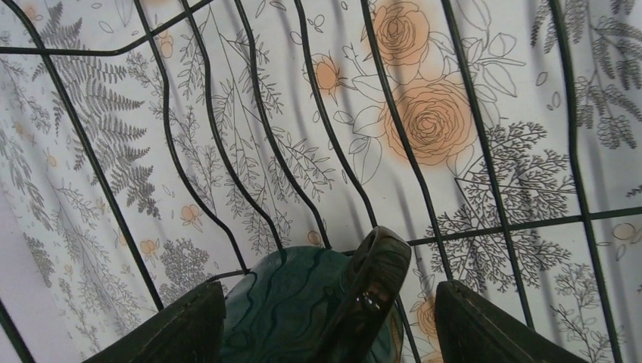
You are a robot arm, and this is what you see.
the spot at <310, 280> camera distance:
137 millimetres.
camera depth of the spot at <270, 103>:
177 millimetres.
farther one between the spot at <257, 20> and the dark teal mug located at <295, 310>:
The spot at <257, 20>.
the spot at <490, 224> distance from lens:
152 millimetres.
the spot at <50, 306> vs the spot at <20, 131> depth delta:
60 millimetres.
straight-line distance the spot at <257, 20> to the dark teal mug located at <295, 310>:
139 millimetres.
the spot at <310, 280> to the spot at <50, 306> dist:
344 millimetres.
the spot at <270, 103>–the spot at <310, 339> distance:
119 millimetres.
